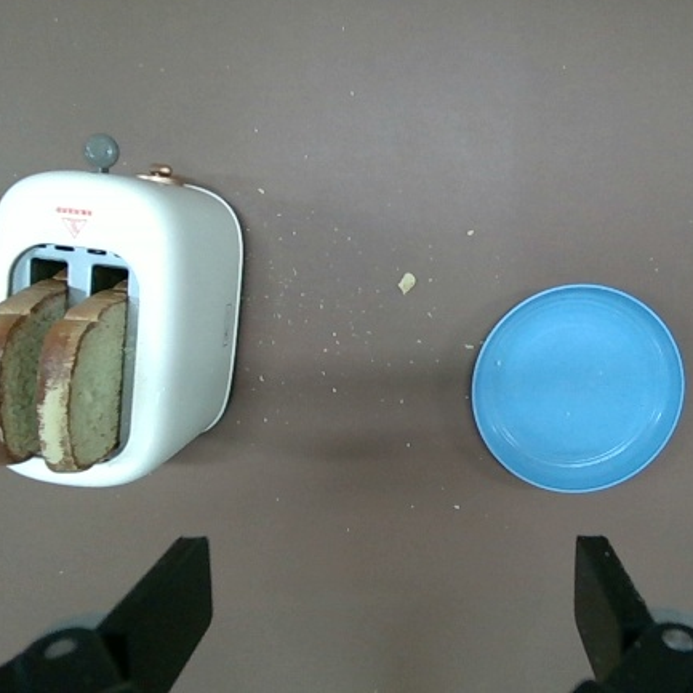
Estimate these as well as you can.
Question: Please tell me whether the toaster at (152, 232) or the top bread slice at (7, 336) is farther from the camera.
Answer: toaster

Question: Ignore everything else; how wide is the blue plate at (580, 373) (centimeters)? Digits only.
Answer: 19.7

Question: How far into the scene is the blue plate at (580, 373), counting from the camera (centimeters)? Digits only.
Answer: 59.0

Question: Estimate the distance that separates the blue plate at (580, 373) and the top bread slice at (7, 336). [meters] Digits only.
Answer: 0.454

